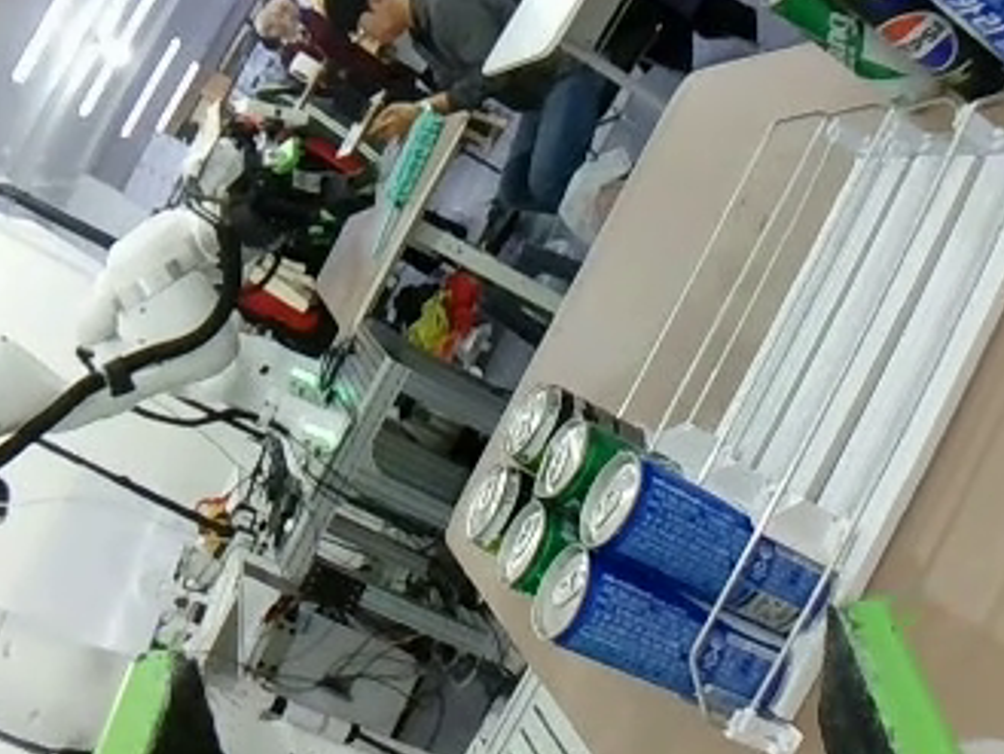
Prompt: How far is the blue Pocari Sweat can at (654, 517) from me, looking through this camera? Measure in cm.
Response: 53.0 cm

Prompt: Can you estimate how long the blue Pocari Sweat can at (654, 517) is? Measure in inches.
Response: 5.2 in

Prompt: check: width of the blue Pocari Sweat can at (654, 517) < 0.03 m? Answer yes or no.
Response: no

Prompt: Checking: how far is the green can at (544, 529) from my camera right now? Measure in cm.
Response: 60.6 cm

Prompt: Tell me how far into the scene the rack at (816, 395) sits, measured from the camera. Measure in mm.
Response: 679 mm

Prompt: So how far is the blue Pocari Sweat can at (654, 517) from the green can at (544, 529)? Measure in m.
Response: 0.095 m

